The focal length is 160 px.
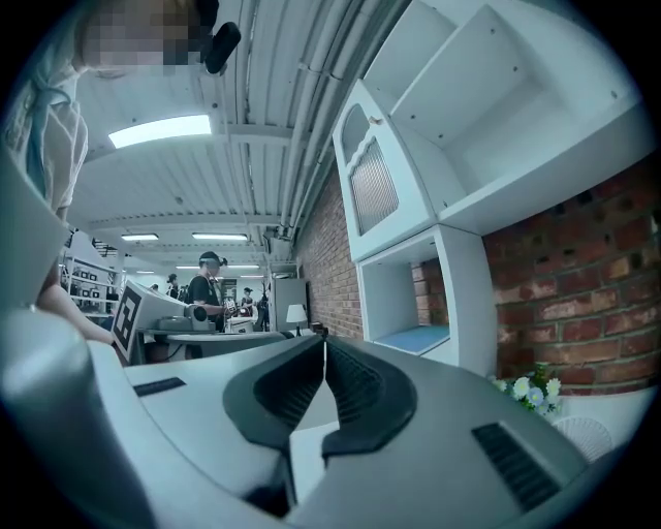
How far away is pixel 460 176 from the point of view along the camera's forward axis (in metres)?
0.349

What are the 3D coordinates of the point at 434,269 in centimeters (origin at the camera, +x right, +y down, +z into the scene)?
(40.6, 3.1, 52.6)

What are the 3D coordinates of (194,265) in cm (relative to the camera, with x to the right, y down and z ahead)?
(-333.9, 10.2, 324.0)

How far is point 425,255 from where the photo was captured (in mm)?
404

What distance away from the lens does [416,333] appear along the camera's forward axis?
40.8 cm

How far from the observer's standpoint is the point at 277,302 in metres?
2.290

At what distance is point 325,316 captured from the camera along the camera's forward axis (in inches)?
69.94

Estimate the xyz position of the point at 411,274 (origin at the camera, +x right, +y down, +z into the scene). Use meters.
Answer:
(0.311, 0.049, 0.536)

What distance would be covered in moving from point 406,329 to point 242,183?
104.14 inches

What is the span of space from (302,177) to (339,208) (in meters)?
0.707

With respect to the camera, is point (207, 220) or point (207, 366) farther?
point (207, 220)

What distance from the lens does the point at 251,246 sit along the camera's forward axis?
11.461 ft

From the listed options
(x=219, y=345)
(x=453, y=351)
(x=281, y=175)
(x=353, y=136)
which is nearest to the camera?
(x=219, y=345)

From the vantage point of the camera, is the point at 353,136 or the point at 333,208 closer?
the point at 353,136

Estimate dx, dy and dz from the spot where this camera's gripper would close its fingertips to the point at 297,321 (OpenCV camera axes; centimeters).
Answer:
(-29.2, 56.3, 140.0)

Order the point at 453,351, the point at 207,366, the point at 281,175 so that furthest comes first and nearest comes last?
1. the point at 281,175
2. the point at 453,351
3. the point at 207,366

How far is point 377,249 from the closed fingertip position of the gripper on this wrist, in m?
0.316

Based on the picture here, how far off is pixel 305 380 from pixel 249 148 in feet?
7.469

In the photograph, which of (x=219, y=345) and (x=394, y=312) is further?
(x=394, y=312)

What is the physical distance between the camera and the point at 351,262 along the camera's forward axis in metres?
1.172

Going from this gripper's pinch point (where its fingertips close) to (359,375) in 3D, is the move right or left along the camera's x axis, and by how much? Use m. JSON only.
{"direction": "right", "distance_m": 0.024}

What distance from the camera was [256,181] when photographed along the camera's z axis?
2.135 metres

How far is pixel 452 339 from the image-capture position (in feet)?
0.642

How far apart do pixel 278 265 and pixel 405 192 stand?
3147 millimetres

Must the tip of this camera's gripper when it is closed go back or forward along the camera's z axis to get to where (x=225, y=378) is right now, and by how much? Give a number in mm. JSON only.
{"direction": "back", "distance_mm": 59}

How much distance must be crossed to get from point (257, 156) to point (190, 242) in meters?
3.051

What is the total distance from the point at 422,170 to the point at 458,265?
0.198 m
